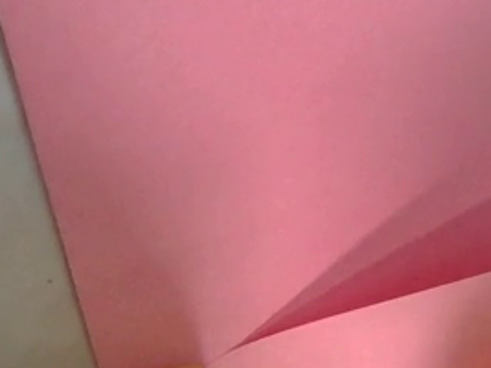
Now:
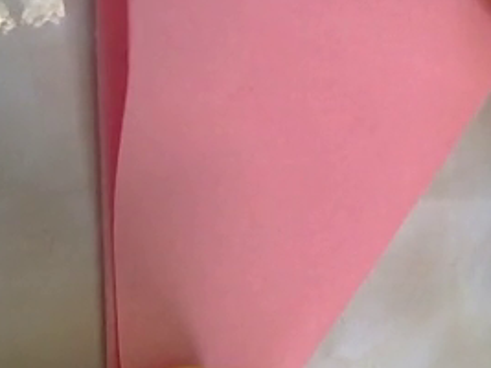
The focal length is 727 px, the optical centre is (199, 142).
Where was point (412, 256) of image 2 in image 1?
out of view
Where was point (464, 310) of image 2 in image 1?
out of view
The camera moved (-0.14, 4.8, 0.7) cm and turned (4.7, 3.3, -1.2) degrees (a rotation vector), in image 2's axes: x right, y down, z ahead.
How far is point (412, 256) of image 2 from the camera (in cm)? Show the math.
Match in image 1: out of view, so can't triangulate
Depth: about 11.6 cm
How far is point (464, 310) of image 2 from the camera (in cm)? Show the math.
Match in image 1: out of view, so can't triangulate
Depth: about 12.6 cm
